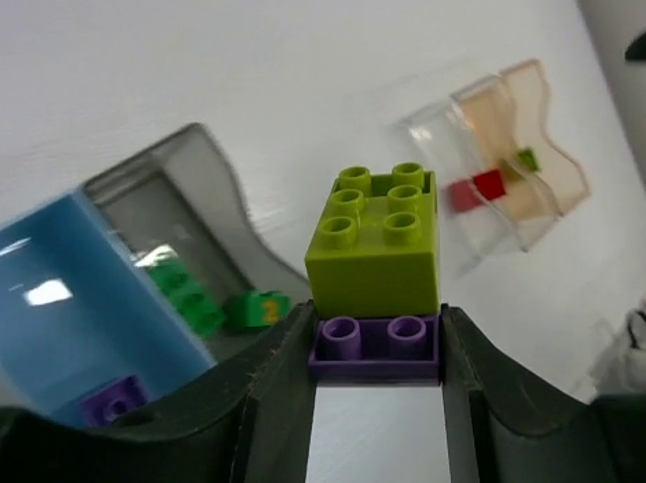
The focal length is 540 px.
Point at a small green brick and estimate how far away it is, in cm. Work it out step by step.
Pixel: (371, 257)
Endpoints: (310, 242), (435, 239)
Span in pixels = sqrt((435 - 310)^2 + (242 - 239)^2) = 125 px
Actual span ≈ 3.2 cm
Distance = focal length * actual span / span in pixels = 540 * 3.2 / 125 = 13.8 cm
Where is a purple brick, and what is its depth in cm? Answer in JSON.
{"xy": [120, 397], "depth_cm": 28.6}
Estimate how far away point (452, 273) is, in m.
0.522
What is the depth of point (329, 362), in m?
0.129
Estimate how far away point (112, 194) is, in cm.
32.9
